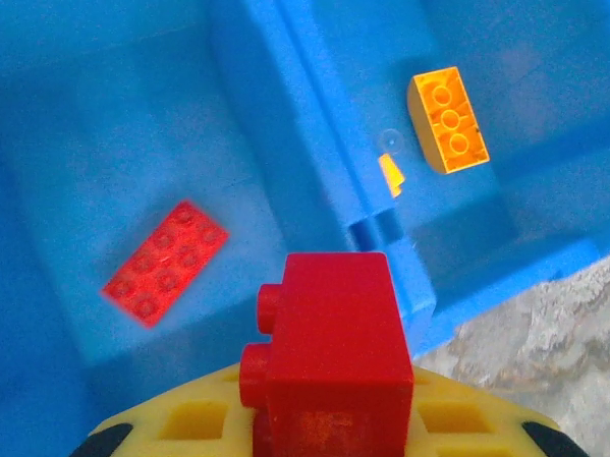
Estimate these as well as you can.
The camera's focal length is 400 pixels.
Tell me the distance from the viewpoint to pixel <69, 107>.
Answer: Depth: 22.9cm.
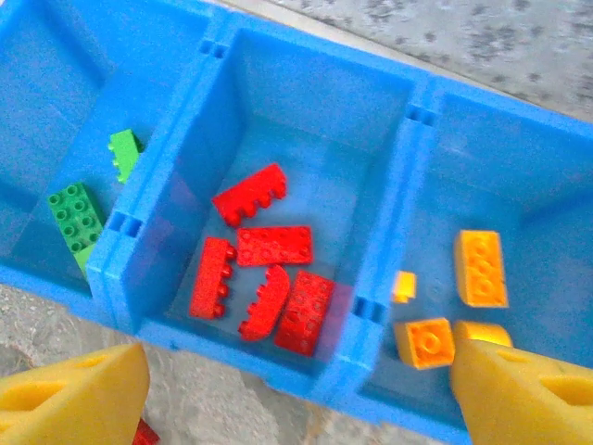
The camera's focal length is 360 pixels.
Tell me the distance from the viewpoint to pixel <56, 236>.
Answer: Depth: 32.2cm.
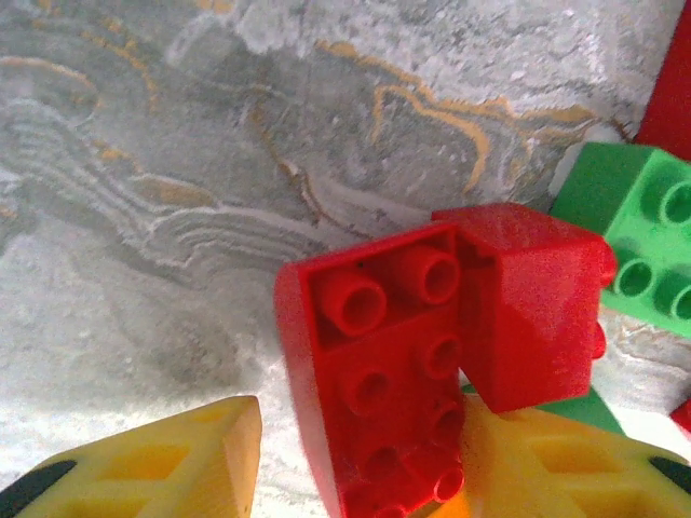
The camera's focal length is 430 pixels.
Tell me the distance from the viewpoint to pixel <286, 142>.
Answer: Depth: 8.6cm.
